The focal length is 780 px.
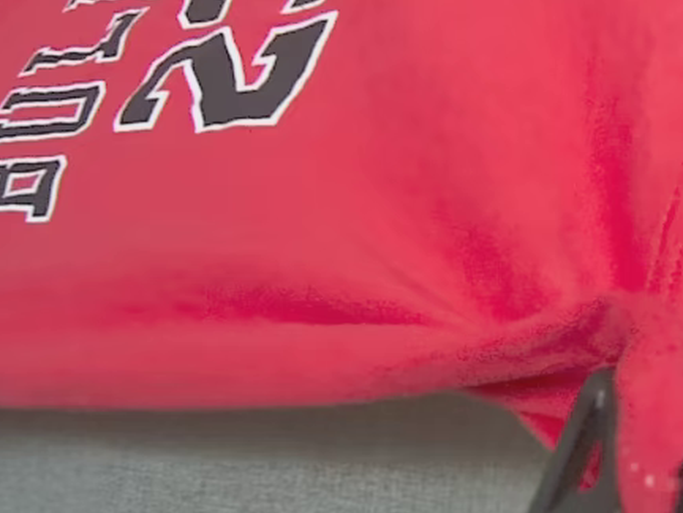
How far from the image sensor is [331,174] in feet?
0.678

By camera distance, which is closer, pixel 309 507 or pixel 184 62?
pixel 309 507

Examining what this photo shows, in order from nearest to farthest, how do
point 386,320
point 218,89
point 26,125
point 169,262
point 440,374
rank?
point 440,374, point 386,320, point 169,262, point 218,89, point 26,125

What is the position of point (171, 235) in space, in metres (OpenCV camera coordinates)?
(-0.042, -0.005, 0.228)

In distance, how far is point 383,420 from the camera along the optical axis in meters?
0.188

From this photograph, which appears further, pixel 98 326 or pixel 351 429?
pixel 98 326

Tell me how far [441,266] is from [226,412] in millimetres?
78

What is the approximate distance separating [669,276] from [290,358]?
88 mm

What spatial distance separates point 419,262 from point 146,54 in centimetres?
15.5

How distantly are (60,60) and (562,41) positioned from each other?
210 mm

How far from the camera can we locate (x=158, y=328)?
0.720 feet

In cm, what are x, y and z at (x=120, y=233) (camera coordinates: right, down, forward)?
(-5.7, -0.6, 24.3)

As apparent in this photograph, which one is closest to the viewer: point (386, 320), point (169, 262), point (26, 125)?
point (386, 320)

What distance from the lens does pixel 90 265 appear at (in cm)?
24.0

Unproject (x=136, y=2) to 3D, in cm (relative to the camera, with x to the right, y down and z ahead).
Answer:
(-6.9, -9.0, 31.9)

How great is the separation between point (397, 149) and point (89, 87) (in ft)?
0.492

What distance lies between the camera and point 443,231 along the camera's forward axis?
0.586 feet

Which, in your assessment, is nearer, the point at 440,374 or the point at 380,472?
the point at 440,374

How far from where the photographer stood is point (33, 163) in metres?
0.300

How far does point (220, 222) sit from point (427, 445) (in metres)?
0.081

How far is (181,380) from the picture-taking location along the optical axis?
20.5 centimetres

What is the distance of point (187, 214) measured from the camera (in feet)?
0.759

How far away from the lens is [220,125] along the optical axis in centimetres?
24.6
